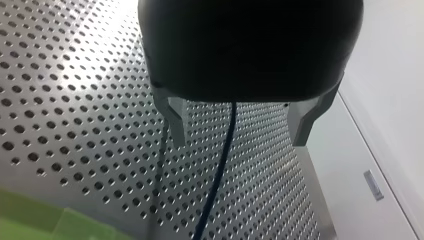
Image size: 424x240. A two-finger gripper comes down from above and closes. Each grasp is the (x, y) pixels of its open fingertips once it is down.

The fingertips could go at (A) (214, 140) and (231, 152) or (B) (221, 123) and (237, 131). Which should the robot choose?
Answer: A

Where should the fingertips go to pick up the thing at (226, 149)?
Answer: [[215, 142], [229, 153]]

